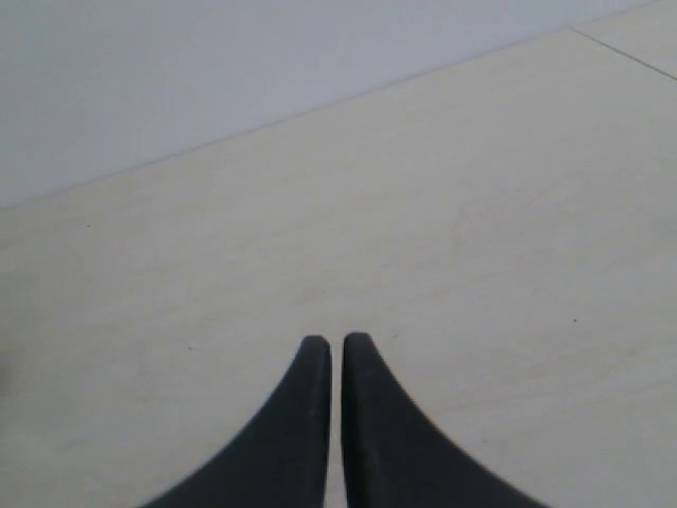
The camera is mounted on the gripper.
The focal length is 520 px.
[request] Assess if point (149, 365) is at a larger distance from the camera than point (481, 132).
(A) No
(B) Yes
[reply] (A) No
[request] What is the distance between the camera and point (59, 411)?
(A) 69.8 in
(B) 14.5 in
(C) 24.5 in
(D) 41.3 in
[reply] (B) 14.5 in
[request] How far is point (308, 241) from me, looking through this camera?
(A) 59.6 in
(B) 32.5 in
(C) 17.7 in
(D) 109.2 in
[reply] (C) 17.7 in
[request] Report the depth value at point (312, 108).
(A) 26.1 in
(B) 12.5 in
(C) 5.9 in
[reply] (A) 26.1 in
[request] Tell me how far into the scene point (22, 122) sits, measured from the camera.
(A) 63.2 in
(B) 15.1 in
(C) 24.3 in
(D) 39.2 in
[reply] (C) 24.3 in
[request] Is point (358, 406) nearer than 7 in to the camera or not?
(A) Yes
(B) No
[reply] (A) Yes
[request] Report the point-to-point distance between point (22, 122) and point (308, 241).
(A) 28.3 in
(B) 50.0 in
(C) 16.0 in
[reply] (C) 16.0 in
